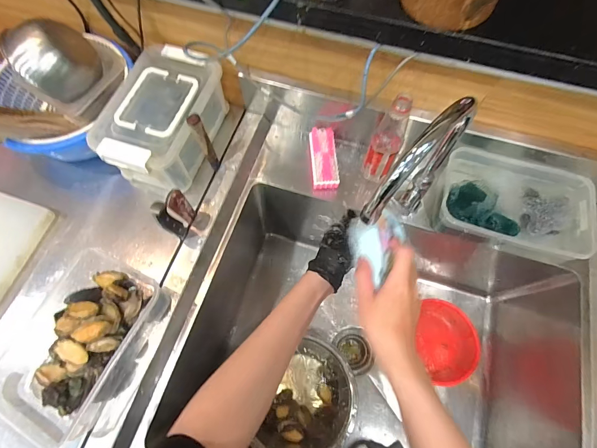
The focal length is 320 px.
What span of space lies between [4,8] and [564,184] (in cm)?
118.6

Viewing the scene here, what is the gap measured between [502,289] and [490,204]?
14.23 inches

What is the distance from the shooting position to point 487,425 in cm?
74.8

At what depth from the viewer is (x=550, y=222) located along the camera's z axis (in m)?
0.59

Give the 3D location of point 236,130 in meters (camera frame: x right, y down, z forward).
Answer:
(-0.139, -0.207, 0.718)

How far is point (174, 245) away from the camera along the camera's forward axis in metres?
0.62

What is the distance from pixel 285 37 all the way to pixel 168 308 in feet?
1.66

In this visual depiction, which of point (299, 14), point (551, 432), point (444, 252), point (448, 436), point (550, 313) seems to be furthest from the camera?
point (444, 252)

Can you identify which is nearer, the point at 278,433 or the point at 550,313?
the point at 550,313

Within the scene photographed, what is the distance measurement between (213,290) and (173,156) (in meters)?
0.26

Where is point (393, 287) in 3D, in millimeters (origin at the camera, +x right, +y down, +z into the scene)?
(112, 74, 378)

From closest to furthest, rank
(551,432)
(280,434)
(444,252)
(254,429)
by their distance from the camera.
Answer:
(254,429), (551,432), (280,434), (444,252)

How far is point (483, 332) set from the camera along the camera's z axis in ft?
2.76

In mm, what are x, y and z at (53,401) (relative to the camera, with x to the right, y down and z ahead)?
(-384, 279, 508)

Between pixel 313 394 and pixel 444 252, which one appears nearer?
pixel 313 394

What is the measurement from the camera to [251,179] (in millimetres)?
683

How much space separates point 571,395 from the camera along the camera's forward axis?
0.55 m

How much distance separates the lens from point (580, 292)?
59.7cm

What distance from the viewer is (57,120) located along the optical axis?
0.70 meters

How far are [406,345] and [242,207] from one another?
1.362ft

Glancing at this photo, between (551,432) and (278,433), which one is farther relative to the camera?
(278,433)

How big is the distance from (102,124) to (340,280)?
0.49 meters

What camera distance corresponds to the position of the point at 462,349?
793 mm
